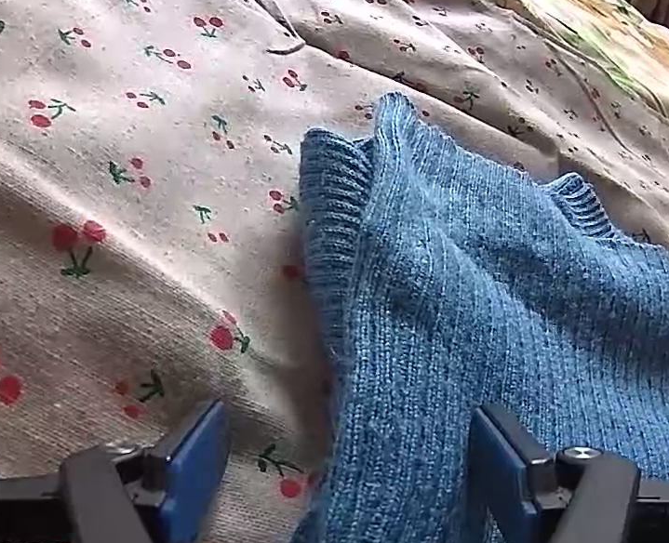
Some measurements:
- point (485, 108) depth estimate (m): 0.340
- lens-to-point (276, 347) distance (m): 0.190
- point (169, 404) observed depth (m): 0.159
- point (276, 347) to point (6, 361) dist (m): 0.075
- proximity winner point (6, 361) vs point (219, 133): point (6, 361)
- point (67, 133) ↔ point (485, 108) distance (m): 0.223
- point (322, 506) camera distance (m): 0.138
